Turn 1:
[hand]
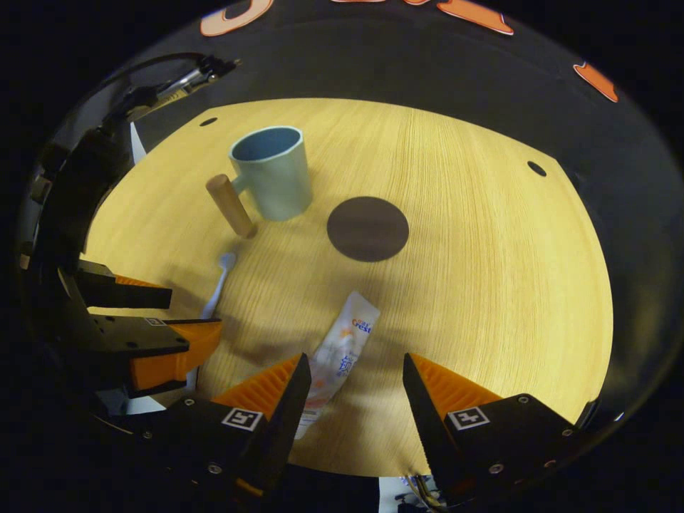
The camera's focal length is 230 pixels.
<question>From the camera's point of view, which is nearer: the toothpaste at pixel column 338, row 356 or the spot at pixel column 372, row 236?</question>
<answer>The toothpaste at pixel column 338, row 356</answer>
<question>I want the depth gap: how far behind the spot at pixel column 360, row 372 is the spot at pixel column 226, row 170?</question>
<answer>14.8 centimetres</answer>
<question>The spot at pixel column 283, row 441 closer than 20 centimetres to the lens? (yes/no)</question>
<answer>Yes</answer>
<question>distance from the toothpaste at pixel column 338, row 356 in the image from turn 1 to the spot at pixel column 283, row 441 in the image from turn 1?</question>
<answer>10.2 centimetres</answer>
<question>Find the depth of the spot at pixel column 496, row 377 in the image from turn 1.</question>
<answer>15.3 centimetres</answer>
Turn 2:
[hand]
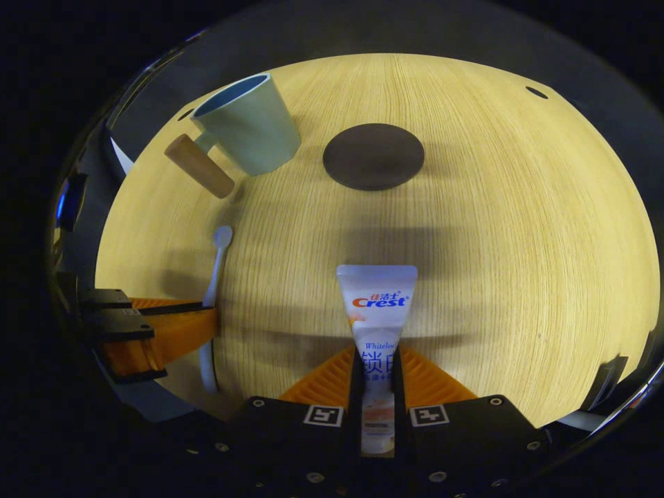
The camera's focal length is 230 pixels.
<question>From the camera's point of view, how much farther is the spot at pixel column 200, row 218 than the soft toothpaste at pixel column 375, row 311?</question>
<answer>9.9 centimetres</answer>
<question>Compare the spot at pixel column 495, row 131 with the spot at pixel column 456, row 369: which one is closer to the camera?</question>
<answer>The spot at pixel column 456, row 369</answer>
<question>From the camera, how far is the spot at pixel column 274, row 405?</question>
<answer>7.0 centimetres</answer>
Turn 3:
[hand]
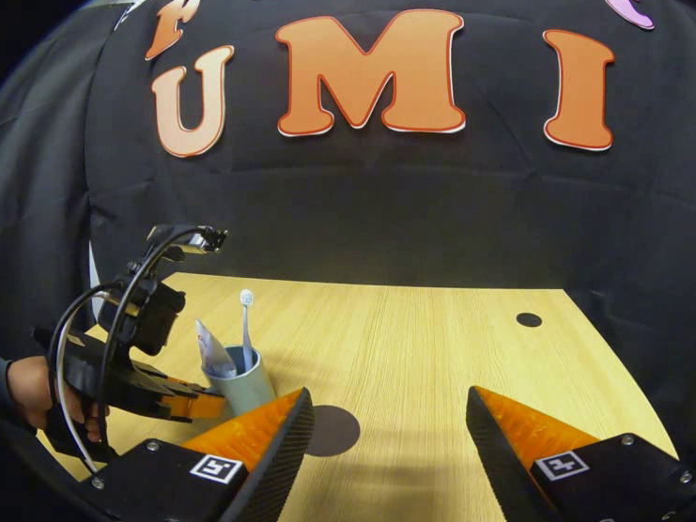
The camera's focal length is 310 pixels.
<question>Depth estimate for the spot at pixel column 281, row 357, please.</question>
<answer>44.0 centimetres</answer>
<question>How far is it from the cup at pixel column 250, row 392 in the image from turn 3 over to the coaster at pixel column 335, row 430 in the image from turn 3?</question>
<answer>10.5 centimetres</answer>
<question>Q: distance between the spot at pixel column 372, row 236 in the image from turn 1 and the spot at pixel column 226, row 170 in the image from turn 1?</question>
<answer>26.2 centimetres</answer>
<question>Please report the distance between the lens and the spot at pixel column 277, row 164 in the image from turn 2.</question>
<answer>20.9 centimetres</answer>
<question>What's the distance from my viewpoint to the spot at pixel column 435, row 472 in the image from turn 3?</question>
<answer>22.4 centimetres</answer>
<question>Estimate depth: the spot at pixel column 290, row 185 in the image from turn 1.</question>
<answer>21.2 centimetres</answer>
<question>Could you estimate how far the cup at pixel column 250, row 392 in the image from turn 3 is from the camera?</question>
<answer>28.5 centimetres</answer>
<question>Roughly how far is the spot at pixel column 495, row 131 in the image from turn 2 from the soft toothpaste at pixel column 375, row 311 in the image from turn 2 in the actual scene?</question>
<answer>25.3 centimetres</answer>
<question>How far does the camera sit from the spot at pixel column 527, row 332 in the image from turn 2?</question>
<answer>11.5 centimetres</answer>
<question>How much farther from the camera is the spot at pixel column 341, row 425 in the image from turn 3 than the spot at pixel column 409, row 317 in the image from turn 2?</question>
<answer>16.0 centimetres</answer>
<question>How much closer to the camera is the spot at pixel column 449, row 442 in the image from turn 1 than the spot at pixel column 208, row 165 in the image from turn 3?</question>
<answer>56.4 centimetres</answer>
